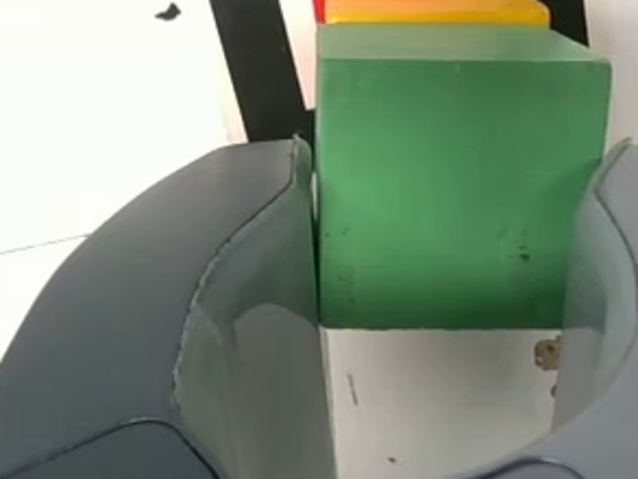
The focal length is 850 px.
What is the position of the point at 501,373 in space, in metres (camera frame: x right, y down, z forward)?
(0.059, 0.043, 0.274)

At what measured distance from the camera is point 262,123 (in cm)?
24.0

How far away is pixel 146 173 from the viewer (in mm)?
245

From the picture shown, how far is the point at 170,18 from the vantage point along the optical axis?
0.227 metres

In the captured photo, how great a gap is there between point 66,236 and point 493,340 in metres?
0.136

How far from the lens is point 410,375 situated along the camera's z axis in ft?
0.899

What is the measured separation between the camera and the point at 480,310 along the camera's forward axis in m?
0.114

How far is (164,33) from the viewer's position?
229 millimetres

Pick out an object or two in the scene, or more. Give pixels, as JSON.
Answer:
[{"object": "green cube", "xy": [456, 173]}]

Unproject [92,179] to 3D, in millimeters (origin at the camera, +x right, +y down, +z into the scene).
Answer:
(-66, -17, 246)

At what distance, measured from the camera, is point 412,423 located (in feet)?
0.924

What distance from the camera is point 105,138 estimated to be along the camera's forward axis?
241mm
